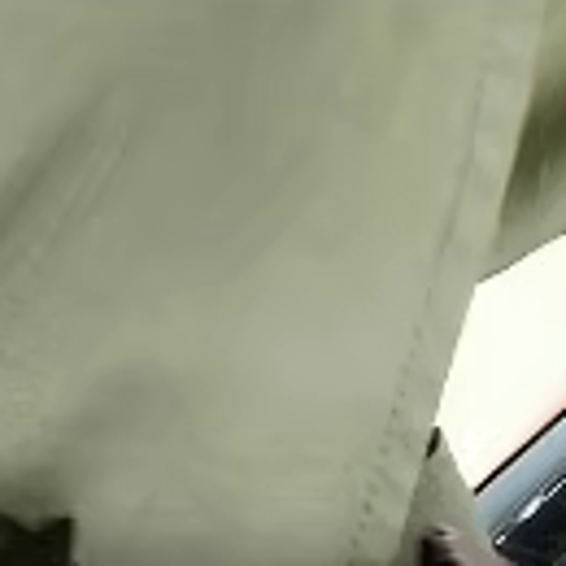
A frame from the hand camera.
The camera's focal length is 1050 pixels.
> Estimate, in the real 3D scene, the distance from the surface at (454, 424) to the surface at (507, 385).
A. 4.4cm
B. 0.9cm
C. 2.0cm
C.
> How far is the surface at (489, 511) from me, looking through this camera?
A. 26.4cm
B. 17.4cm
A.
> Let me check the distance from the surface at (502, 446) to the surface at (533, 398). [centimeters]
1.6cm
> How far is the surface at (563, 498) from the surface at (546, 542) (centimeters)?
1.3cm
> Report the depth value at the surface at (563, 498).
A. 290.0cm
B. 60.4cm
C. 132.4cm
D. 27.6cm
D.
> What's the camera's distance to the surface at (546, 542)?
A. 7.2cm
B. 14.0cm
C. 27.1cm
C.
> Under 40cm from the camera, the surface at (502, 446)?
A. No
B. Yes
B.
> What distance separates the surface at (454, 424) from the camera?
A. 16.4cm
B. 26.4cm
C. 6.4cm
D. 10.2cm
B.
